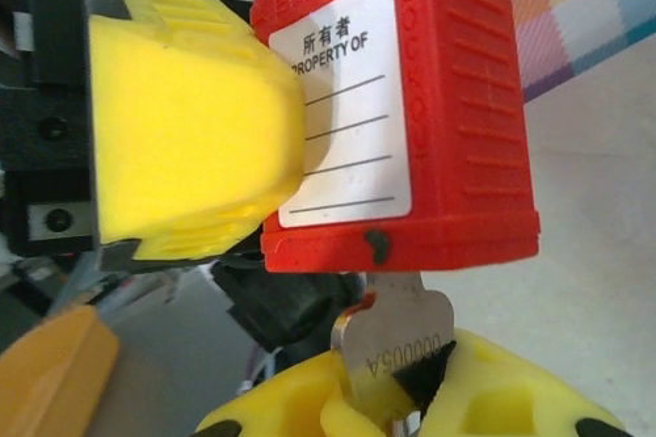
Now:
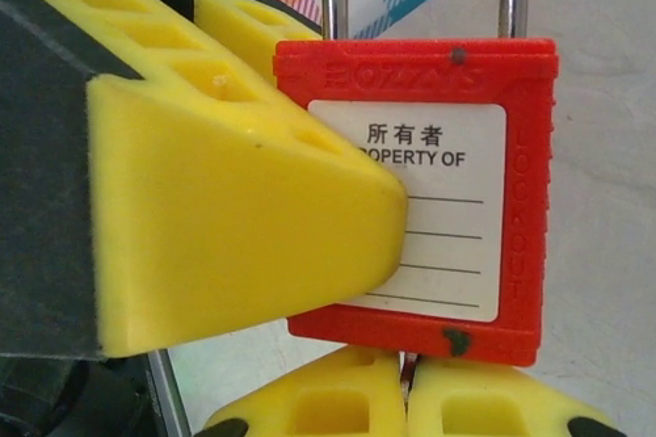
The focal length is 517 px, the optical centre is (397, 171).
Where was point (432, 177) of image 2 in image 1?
moved
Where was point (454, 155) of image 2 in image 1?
moved
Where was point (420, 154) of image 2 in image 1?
moved
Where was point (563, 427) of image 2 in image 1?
on the gripper
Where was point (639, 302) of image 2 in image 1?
out of view
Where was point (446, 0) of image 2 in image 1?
out of view
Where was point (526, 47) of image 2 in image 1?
moved
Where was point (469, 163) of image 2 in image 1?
moved
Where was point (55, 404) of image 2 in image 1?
[310, 319]
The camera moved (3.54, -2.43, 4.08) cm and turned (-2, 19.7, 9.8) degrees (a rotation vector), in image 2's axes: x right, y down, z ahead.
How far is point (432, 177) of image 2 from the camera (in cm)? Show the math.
In image 1: it moved, so can't triangulate
Depth by eye ~ 6.9 cm
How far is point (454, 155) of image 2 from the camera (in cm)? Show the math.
In image 1: it moved, so can't triangulate
Depth by eye ~ 6.8 cm
